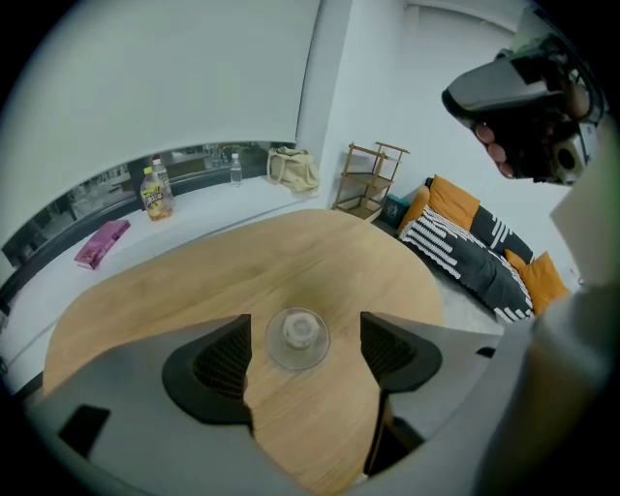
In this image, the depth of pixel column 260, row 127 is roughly 0.634 meters.
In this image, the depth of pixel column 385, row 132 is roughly 1.284 meters.
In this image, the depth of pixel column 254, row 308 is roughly 0.214 meters.
